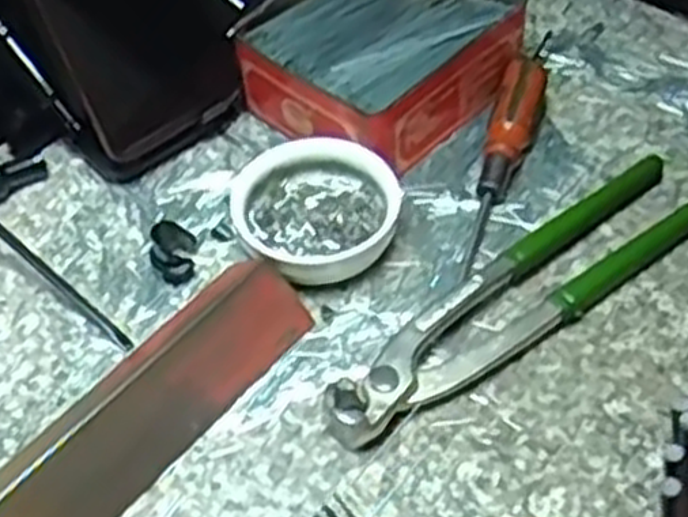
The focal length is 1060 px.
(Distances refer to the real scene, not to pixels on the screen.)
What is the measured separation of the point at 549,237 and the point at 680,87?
0.132m

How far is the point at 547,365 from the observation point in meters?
0.436

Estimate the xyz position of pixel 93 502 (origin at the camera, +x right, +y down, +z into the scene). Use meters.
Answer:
(-0.092, 0.089, 0.397)

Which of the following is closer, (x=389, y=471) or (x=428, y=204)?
(x=389, y=471)

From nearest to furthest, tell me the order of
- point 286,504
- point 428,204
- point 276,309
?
point 286,504, point 276,309, point 428,204

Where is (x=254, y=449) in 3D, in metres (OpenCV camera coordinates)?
(-0.034, 0.073, 0.416)

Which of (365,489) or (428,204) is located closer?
(365,489)

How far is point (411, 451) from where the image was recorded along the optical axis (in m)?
0.413

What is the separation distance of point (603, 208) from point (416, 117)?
0.314ft

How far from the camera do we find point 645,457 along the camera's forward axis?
407 millimetres

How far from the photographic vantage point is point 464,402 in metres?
0.426

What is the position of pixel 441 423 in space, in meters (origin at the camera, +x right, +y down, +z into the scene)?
(0.038, 0.064, 0.420)

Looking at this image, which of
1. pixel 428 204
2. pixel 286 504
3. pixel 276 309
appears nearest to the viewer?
pixel 286 504

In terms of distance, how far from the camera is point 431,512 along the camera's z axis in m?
0.396

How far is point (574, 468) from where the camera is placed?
406mm

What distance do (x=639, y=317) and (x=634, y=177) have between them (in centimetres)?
7.8

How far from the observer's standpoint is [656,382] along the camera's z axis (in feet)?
1.411

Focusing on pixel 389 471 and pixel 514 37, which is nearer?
pixel 389 471

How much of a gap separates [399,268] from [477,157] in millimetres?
82

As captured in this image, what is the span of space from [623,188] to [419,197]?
9.5 centimetres

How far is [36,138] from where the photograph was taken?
1.728ft

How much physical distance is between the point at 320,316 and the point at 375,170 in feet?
0.239

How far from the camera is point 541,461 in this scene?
0.409 metres
